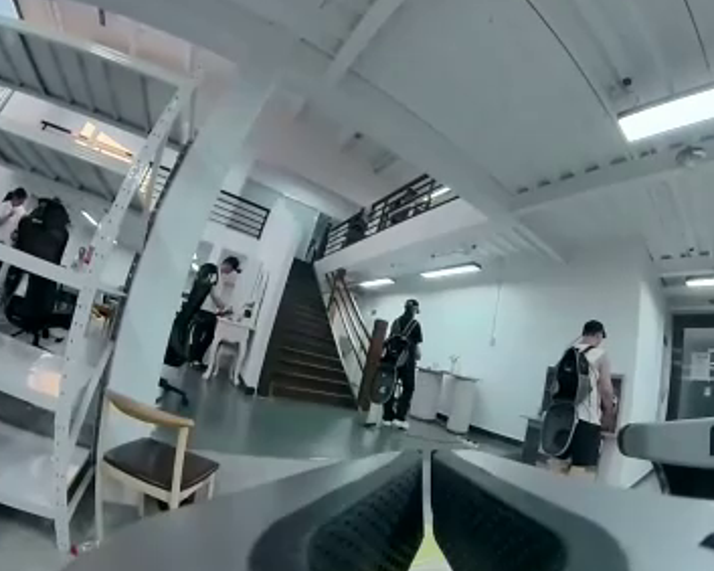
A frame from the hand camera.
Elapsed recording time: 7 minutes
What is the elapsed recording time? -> 7 minutes
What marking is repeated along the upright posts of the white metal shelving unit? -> A row of small holes
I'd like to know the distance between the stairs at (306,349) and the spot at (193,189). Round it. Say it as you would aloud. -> Two hundred ninety-five centimetres.
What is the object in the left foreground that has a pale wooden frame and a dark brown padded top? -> A chair
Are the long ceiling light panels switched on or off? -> The ceiling light panels are switched on.
